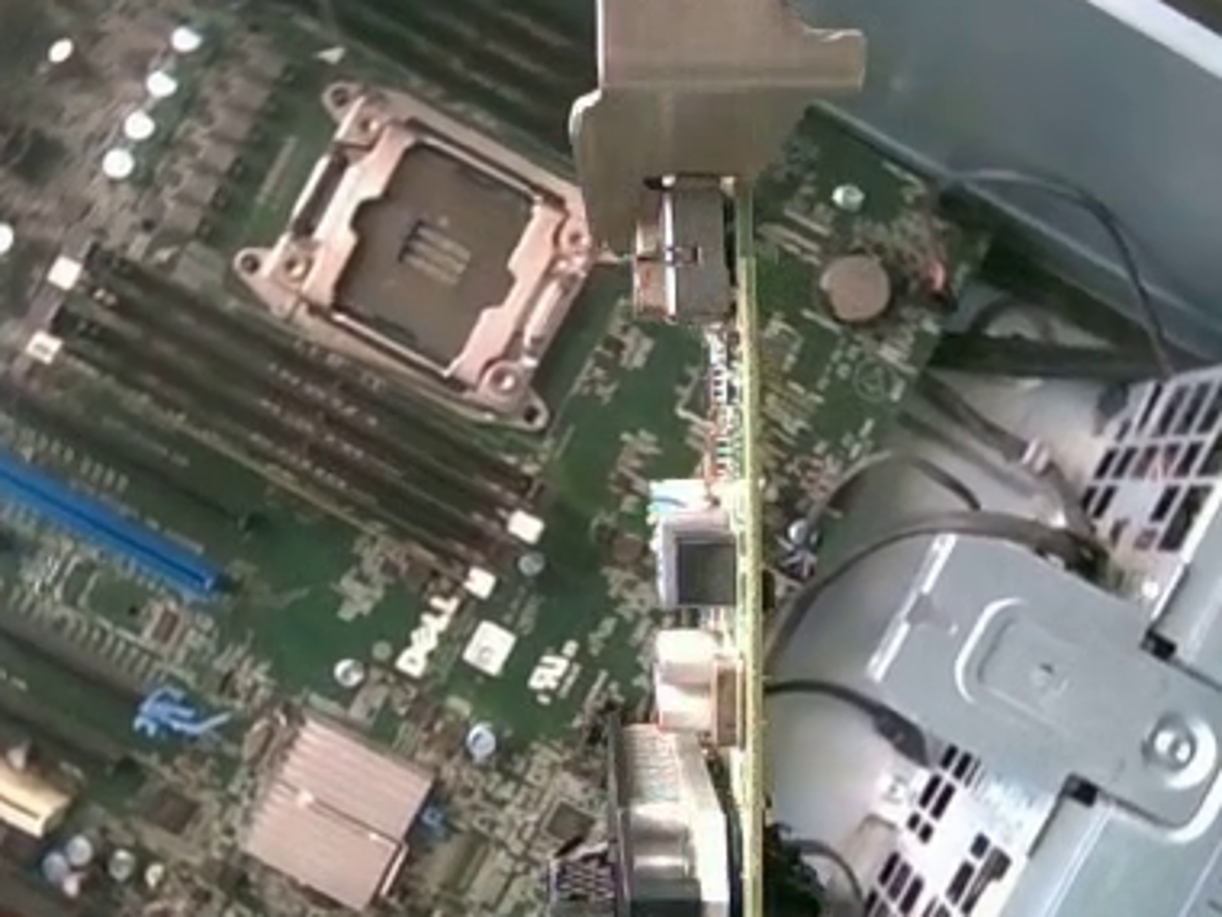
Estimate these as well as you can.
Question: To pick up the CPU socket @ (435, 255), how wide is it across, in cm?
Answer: 8.5cm.

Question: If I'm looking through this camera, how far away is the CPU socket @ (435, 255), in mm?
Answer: 373mm.

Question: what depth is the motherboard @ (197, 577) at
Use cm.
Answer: 36.6cm.

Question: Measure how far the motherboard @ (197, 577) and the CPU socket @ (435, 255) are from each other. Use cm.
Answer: 11.6cm.

